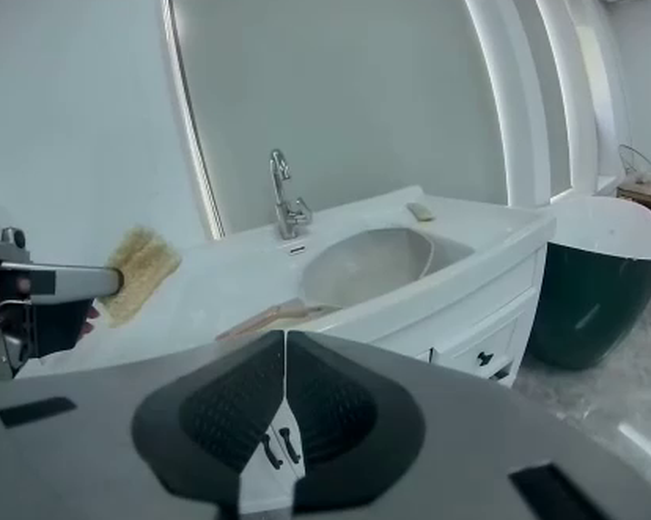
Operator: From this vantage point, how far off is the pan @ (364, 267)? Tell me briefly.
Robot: Along the camera's viewing axis, the pan @ (364, 267) is 65.3 centimetres out.
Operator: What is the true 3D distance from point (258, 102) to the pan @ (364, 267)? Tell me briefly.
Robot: Measured point to point, point (258, 102) and the pan @ (364, 267) are 65.4 centimetres apart.
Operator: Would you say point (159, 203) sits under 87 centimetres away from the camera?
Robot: yes
